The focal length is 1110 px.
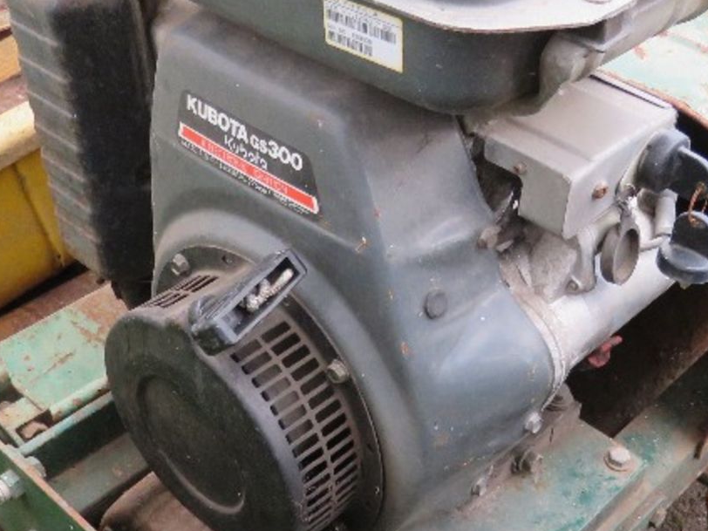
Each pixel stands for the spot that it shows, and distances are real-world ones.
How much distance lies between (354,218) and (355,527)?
0.41 m

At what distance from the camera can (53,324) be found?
1.67 meters

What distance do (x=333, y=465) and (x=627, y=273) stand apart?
0.37 meters

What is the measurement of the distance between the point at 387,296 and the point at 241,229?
7.7 inches

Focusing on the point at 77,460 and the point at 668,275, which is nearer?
the point at 668,275

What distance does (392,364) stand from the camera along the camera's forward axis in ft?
3.58

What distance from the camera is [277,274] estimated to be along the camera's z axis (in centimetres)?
105

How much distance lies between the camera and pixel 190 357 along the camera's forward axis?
111cm

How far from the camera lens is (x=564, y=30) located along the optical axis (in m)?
0.94

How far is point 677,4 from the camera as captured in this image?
3.41 ft

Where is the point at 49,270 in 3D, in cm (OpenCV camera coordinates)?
(-55, 1, 204)

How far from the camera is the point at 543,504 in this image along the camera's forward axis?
54.6 inches

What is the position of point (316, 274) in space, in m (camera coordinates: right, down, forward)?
(-0.04, 0.01, 1.10)

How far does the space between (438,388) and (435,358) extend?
3 cm

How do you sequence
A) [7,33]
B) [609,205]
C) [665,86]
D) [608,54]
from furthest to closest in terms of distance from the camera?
1. [7,33]
2. [665,86]
3. [609,205]
4. [608,54]

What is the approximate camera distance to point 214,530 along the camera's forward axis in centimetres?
131

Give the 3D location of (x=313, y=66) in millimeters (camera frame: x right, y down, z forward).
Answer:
(-39, -192, 1089)

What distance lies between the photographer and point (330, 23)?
0.99m

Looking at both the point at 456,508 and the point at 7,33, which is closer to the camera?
the point at 456,508

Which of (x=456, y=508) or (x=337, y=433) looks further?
(x=456, y=508)

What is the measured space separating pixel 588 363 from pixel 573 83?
0.54 m

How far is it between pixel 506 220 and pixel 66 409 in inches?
27.8

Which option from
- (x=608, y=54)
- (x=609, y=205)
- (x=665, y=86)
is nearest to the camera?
(x=608, y=54)
